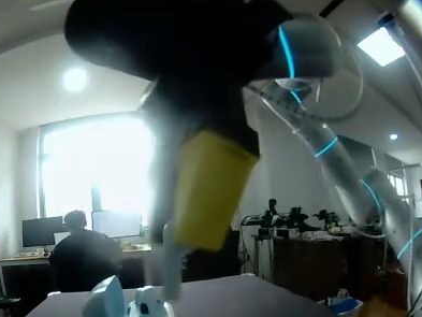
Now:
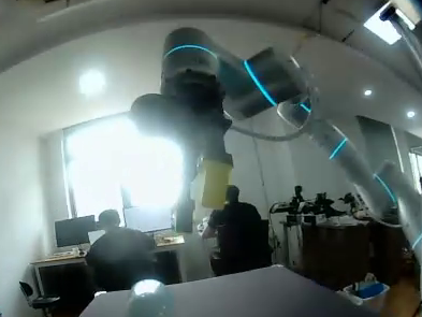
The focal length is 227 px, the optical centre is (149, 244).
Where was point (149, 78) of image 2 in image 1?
[133, 82]
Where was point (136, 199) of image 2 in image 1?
[106, 202]
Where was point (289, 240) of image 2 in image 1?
[259, 253]
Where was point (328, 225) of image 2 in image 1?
[301, 239]
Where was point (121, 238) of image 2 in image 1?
[88, 240]
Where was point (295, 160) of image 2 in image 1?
[271, 175]
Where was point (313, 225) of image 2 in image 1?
[285, 239]
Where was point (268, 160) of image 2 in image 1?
hidden
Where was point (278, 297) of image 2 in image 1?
[250, 306]
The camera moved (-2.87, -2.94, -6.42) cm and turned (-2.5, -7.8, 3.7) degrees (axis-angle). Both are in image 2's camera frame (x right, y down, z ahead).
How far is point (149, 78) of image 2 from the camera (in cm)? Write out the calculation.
In image 1: (133, 82)
Lens distortion: too large to triangulate
Depth by eye ~ 197.3 cm
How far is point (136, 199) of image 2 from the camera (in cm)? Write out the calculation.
In image 1: (106, 202)
Lens distortion: small
Corrected for the turn = (106, 202) rotated by (2.5, 7.8, -3.7) degrees = (134, 194)
Disparity in y = 194 - 199 = -5 px, too small to triangulate
Depth by eye ~ 284.3 cm
